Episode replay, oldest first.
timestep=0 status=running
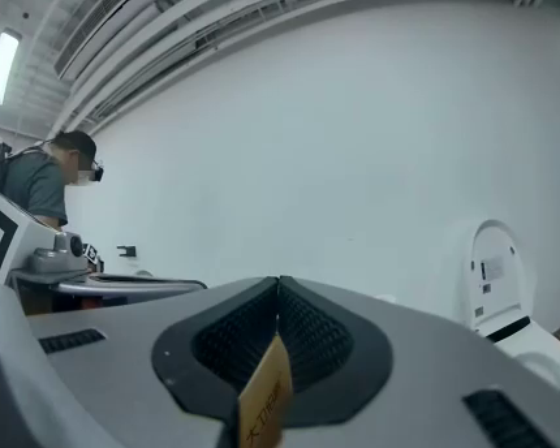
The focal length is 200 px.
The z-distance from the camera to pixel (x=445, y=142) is 0.749 metres.
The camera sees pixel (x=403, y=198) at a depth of 0.852 metres.
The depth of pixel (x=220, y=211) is 1.180 metres.
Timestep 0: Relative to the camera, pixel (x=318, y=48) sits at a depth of 0.909 metres.
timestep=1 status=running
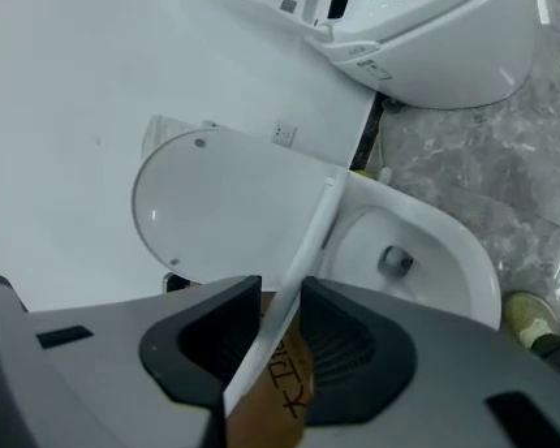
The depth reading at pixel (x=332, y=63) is 0.507 metres.
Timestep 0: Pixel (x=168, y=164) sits 1.325 metres from the camera.
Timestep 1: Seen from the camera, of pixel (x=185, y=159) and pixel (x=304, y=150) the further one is pixel (x=304, y=150).
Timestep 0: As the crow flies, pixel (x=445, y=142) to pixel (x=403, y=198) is 0.376 metres.
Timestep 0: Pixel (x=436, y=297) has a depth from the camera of 0.825 metres.
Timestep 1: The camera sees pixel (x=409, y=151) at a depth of 0.624 metres.
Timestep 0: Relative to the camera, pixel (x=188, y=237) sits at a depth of 1.278 metres.
